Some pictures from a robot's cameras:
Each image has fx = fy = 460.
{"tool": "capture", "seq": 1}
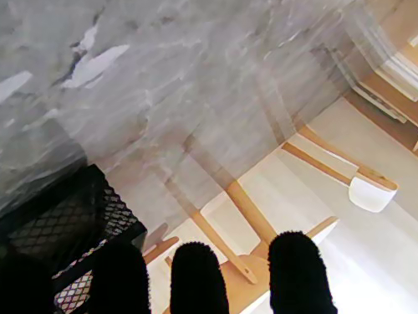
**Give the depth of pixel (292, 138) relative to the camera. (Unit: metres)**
approx. 0.566 m

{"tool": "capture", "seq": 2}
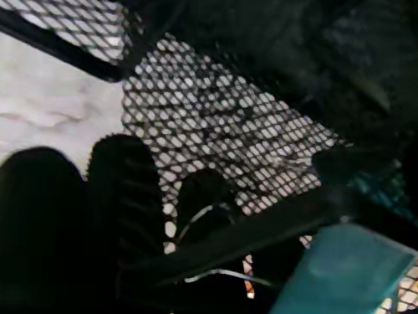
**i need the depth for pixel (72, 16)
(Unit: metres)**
approx. 0.147 m

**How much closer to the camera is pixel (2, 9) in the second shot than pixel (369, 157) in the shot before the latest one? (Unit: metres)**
0.401 m

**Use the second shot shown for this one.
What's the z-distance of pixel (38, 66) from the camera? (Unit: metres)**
approx. 0.166 m

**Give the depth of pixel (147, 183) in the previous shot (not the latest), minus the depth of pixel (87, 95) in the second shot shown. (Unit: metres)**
0.132 m

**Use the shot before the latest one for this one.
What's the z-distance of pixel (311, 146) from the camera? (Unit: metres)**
approx. 0.559 m

